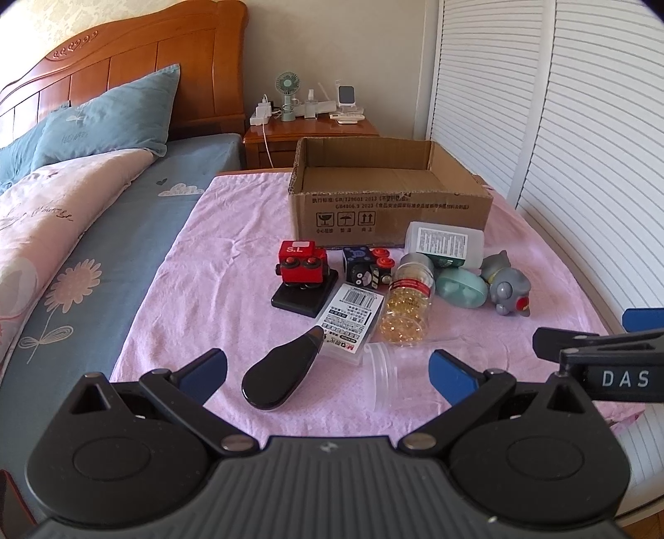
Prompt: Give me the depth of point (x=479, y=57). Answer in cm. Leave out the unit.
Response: 76.4

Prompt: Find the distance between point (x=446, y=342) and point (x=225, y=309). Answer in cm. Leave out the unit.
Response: 22.3

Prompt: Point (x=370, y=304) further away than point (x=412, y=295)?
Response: yes

